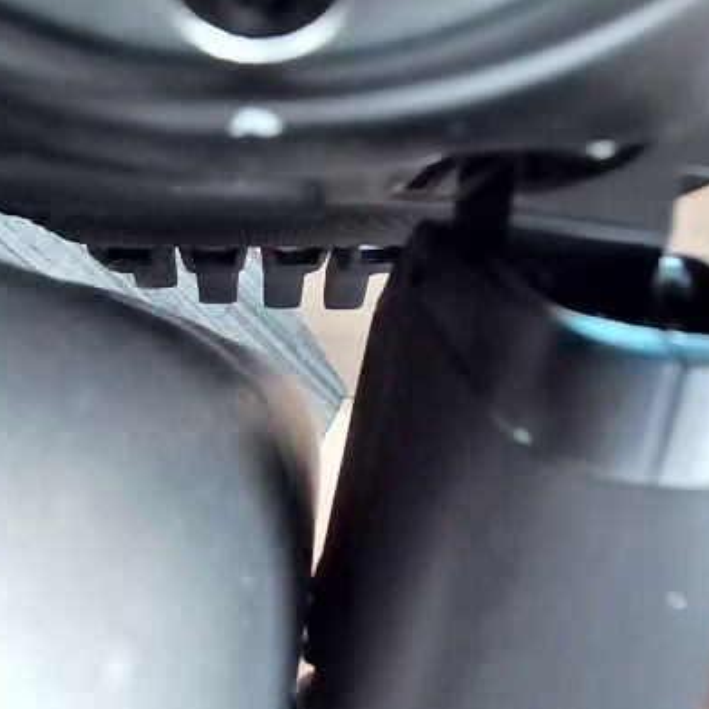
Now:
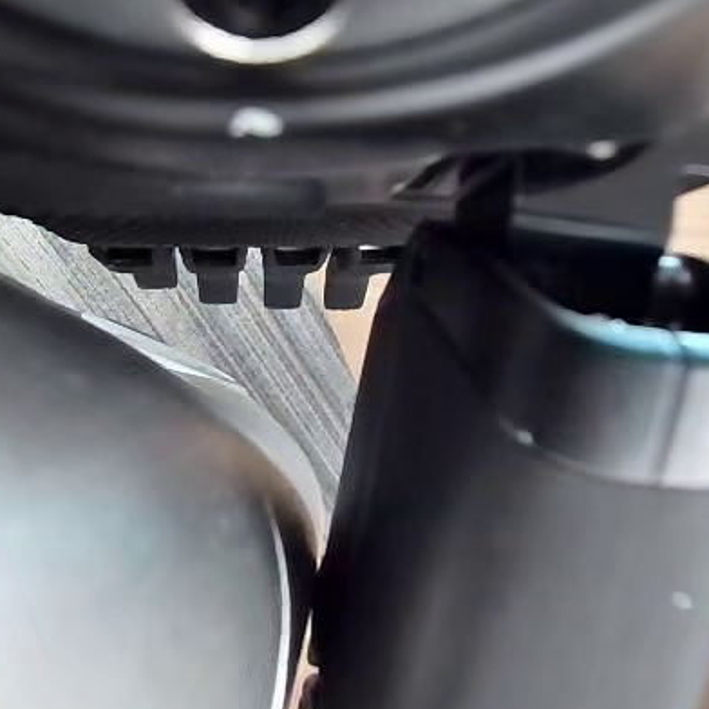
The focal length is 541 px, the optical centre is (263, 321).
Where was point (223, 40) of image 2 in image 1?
moved
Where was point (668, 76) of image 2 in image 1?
on the gripper
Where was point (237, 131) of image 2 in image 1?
moved
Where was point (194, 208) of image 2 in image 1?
on the gripper
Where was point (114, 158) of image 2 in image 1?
on the gripper
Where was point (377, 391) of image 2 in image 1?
on the gripper
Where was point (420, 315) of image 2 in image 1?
on the gripper
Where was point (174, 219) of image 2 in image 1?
on the gripper
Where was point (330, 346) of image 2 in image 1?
hidden
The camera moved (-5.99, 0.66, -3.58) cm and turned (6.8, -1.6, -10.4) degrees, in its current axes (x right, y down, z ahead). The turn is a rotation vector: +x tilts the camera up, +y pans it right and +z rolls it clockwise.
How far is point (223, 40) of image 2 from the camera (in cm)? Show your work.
In image 1: it moved, so can't triangulate
Estimated depth ≈ 4.6 cm
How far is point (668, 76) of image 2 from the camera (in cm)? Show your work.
In image 1: it moves with the camera, so can't triangulate
Estimated depth ≈ 4.4 cm
